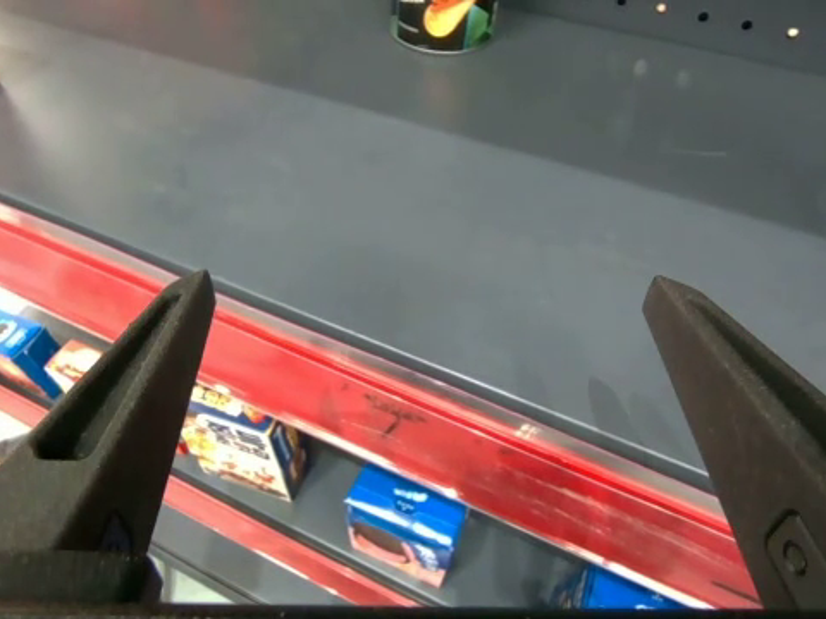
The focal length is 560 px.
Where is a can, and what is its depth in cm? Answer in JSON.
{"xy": [443, 26], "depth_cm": 32.5}
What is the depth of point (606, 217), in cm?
22.6
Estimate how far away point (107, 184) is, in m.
0.25
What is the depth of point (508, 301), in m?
0.20
